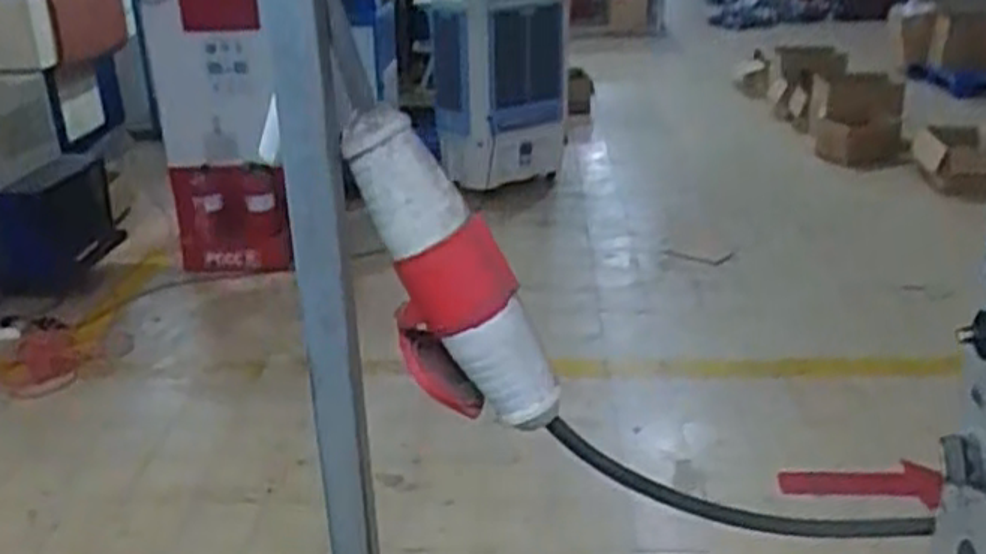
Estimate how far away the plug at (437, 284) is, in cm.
63.1
